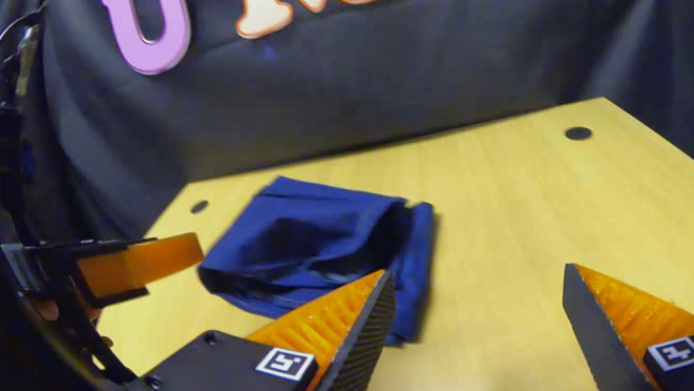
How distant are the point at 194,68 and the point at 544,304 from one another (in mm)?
607

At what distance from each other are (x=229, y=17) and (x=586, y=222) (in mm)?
596

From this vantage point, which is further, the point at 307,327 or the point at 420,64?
the point at 420,64

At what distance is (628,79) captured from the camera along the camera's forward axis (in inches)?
16.82

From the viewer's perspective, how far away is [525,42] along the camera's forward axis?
43.6 centimetres

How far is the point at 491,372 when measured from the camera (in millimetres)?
227

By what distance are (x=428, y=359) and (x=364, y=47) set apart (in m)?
0.481

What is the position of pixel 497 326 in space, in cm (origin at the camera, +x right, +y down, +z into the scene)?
(11.8, 13.8, 25.9)

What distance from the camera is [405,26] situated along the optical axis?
0.450 meters

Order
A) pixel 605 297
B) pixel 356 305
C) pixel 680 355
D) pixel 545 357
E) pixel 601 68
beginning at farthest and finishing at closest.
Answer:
pixel 601 68, pixel 545 357, pixel 356 305, pixel 605 297, pixel 680 355

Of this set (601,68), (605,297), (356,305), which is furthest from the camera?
(601,68)

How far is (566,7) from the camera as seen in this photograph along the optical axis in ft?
1.235

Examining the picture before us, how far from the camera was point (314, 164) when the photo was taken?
0.635 meters

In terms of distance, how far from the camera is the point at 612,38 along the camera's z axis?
39.4cm

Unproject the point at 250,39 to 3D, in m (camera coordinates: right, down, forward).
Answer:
(-0.176, -0.260, 0.474)

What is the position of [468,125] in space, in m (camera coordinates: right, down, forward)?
(0.217, -0.142, 0.561)

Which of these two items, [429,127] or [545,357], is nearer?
[545,357]

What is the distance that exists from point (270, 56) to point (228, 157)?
23.3cm

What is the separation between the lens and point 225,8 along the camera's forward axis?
17.15 inches

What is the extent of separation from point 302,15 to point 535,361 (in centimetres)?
56.8

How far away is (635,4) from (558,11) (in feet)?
0.577

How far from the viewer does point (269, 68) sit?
20.05 inches
